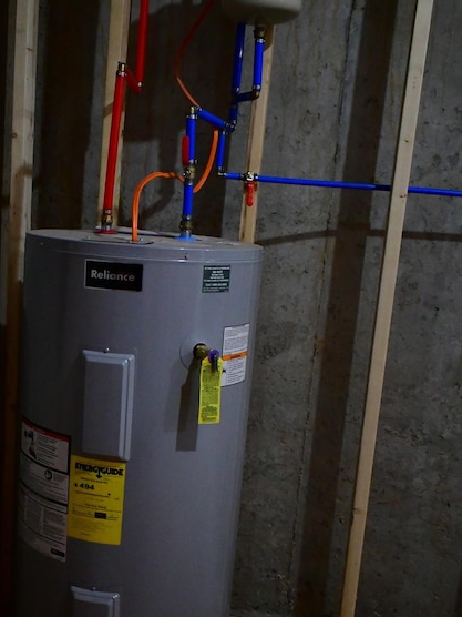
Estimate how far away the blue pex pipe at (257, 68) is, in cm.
189.6
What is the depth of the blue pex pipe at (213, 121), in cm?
188.1
